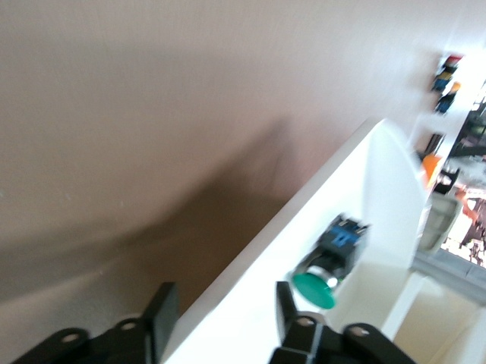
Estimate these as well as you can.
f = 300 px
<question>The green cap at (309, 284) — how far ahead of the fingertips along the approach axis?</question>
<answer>0.080 meters</answer>
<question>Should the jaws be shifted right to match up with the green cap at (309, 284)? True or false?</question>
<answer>true</answer>
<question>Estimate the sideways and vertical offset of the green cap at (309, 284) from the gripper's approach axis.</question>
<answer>right 0.064 meters / down 0.028 meters</answer>
